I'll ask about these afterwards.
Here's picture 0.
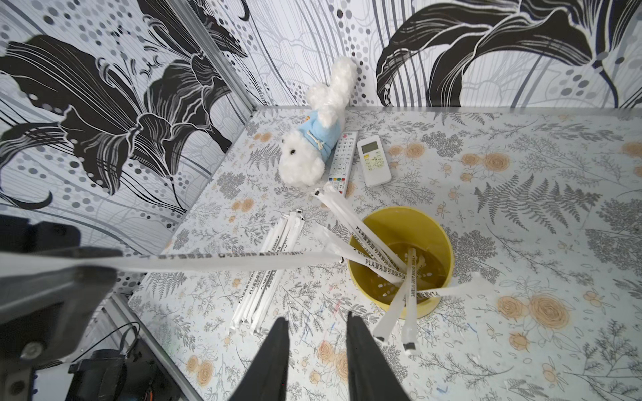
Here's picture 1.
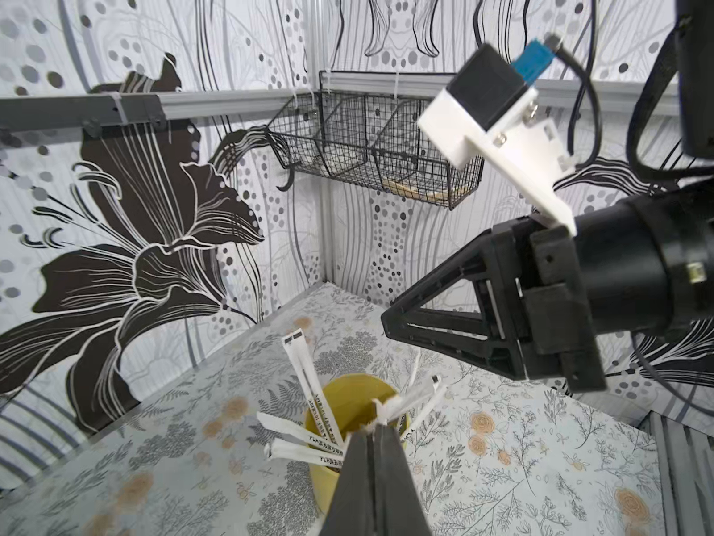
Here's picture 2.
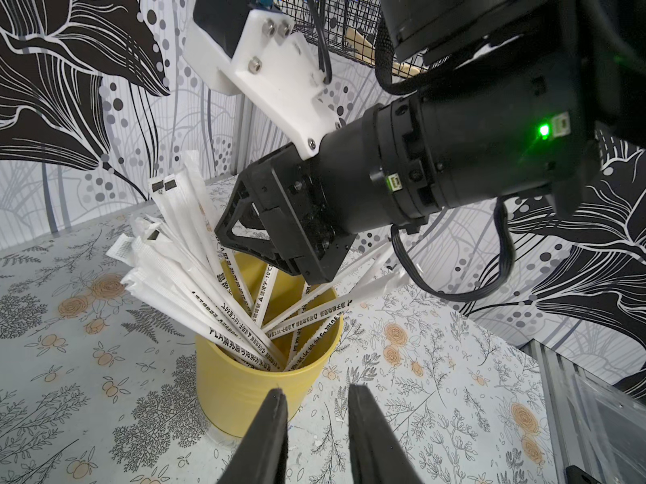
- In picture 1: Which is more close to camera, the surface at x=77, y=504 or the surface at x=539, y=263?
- The surface at x=539, y=263
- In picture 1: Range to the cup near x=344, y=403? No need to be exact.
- 385 millimetres
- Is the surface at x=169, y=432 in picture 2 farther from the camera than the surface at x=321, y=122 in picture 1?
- No
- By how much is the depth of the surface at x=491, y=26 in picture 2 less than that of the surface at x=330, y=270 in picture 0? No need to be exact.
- 348 millimetres
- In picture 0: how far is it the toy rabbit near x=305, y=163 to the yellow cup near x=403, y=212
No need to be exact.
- 268 millimetres
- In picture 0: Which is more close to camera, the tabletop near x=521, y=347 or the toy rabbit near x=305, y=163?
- The tabletop
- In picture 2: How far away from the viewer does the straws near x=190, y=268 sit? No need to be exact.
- 155 millimetres
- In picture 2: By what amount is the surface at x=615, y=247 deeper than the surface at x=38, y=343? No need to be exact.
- 154 millimetres
